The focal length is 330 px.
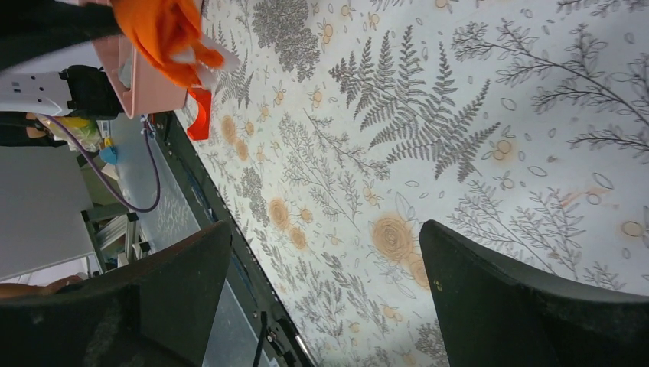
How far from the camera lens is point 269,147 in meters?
0.403

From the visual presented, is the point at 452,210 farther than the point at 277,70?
No

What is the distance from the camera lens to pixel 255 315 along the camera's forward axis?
1.715 feet

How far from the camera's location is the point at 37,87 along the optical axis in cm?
50.0

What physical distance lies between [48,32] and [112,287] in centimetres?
23.6

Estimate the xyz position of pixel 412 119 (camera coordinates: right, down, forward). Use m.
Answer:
(0.066, -0.053, 0.257)

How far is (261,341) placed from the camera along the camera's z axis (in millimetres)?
520

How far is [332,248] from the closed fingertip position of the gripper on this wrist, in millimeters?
215

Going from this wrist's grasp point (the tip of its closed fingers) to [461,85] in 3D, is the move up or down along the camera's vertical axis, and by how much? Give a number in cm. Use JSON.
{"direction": "up", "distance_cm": 8.8}

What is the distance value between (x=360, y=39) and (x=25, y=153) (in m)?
2.809

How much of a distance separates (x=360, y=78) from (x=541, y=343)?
0.251 m

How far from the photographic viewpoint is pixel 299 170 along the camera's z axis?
372 millimetres

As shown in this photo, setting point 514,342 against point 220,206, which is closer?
point 514,342

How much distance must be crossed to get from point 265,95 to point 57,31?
0.199m

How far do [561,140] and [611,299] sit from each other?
161mm

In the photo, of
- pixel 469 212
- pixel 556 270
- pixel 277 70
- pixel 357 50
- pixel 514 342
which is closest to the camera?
pixel 514 342

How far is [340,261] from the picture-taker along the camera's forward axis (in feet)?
1.167

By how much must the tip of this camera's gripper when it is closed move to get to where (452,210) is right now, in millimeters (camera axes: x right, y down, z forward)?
(95, -1, 99)

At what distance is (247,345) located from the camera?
580 mm

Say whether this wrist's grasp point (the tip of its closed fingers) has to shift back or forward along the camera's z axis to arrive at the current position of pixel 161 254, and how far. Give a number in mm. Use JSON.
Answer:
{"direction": "back", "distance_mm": 46}

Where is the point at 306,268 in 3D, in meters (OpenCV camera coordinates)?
(-0.026, 0.099, 0.403)

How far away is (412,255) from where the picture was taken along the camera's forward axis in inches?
11.22

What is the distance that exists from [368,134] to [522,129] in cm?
12.2

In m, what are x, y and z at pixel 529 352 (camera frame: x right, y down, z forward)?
(0.043, 0.035, 0.069)

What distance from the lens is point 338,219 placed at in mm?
342

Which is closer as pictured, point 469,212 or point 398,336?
point 469,212

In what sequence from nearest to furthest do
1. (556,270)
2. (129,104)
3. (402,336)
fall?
1. (556,270)
2. (402,336)
3. (129,104)
